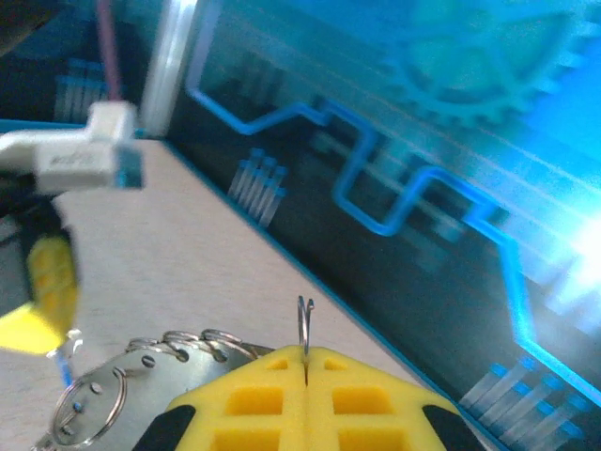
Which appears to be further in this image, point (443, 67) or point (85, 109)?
point (85, 109)

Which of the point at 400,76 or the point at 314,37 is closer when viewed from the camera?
the point at 400,76

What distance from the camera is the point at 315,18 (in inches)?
25.88

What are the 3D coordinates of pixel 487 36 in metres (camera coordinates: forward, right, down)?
(0.508, 0.259, -0.269)

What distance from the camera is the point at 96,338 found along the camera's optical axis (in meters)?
0.420

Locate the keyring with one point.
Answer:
(122, 395)

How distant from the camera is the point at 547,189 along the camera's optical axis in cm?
49.1

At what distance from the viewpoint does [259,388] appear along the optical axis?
7.1 cm

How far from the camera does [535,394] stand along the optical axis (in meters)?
0.533

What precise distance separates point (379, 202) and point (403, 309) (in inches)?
7.51

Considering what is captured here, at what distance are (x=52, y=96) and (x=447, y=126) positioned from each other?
781 millimetres

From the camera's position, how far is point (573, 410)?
508 mm

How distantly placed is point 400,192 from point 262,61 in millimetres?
392

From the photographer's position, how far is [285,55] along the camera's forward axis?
0.707 meters

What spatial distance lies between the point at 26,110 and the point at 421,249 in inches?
32.31

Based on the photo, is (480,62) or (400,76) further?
(400,76)

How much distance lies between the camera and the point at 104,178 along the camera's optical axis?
7.33 inches

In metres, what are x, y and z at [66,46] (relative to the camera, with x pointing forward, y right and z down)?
(0.728, -0.472, -0.366)
